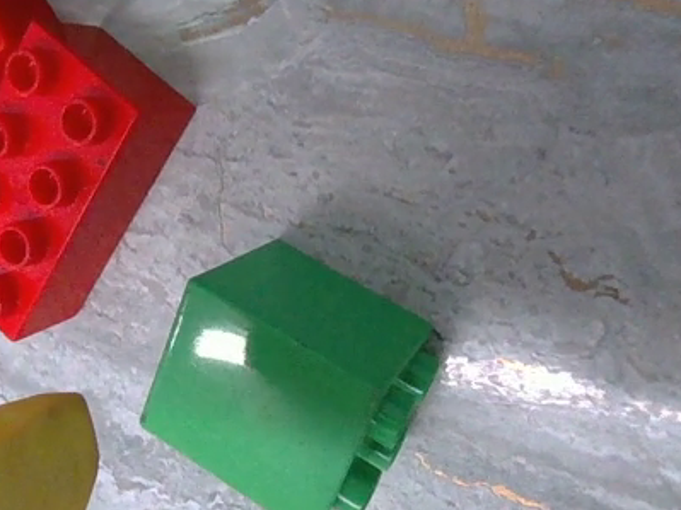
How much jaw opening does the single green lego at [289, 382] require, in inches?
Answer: 1.8
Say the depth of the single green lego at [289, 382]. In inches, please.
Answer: 4.3
